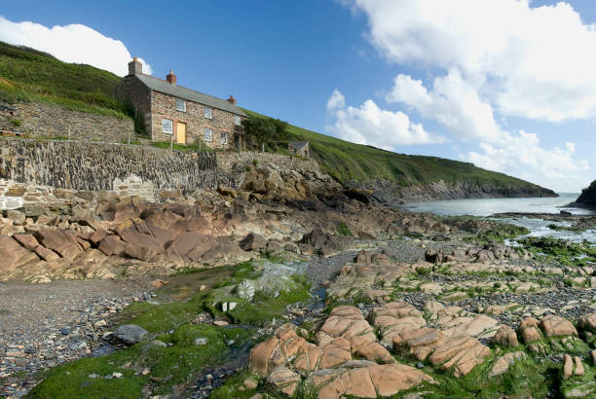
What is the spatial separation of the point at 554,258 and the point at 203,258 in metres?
21.8

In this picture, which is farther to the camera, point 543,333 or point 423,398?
point 543,333

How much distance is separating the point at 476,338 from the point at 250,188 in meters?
29.8

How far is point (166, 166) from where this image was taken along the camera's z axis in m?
28.9

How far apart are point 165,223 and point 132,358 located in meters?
13.1

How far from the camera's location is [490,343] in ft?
26.1

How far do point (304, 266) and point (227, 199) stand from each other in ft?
48.5

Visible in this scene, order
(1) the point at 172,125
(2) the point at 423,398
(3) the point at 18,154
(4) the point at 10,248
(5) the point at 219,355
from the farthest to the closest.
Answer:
(1) the point at 172,125
(3) the point at 18,154
(4) the point at 10,248
(5) the point at 219,355
(2) the point at 423,398

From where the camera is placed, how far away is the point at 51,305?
1123cm

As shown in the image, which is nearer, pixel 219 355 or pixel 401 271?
pixel 219 355

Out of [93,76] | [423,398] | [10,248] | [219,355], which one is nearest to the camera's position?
[423,398]

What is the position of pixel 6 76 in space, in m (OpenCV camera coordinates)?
(-42.67, -18.02, 46.31)

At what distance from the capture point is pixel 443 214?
178 feet

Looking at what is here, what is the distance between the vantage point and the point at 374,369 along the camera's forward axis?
21.1 ft

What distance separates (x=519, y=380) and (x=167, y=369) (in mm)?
7951

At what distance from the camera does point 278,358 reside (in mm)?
7098

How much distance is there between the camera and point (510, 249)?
69.7 feet

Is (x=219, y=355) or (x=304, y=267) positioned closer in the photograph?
(x=219, y=355)

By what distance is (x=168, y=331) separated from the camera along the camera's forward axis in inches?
383

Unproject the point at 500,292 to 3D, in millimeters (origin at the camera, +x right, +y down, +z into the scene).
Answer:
(7840, 3608, 12281)

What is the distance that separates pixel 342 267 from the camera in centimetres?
1694

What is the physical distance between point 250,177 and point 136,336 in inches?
1143

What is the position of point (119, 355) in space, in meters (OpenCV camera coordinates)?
(-4.63, 4.05, 8.20)
